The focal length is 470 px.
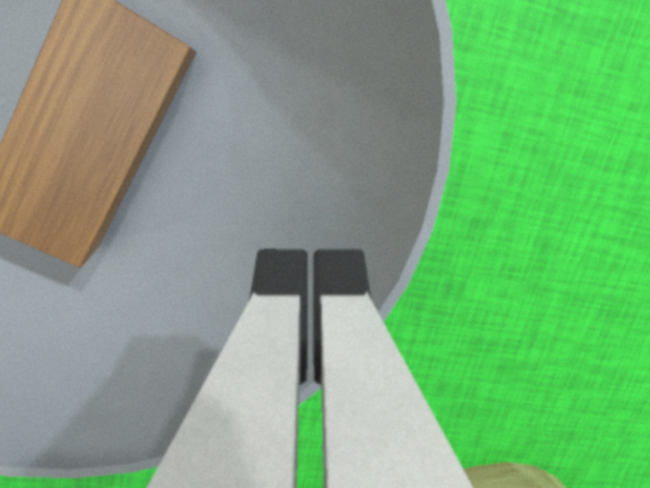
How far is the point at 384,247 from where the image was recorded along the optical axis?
0.130m

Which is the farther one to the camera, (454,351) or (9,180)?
(454,351)

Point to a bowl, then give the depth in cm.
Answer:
(221, 179), 15.6 cm

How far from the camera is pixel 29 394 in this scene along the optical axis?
0.136m

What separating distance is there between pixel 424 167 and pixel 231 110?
0.067 m

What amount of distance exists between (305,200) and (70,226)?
69mm

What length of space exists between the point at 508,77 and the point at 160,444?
163 mm

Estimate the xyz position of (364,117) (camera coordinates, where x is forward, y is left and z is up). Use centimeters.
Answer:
(13.4, -1.1, 3.6)

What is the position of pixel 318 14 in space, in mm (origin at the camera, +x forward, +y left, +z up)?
(129, 2, 63)

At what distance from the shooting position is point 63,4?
115mm

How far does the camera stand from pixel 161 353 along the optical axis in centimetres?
15.0

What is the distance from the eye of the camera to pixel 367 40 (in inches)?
4.90

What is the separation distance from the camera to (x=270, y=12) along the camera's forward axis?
0.135 m

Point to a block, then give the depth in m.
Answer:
(81, 126), 0.125 m

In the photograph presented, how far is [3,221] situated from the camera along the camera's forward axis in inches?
5.07

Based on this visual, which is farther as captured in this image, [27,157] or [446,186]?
[446,186]

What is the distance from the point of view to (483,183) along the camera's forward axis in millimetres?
177

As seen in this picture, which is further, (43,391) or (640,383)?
(640,383)

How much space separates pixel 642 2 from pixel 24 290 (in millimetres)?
229
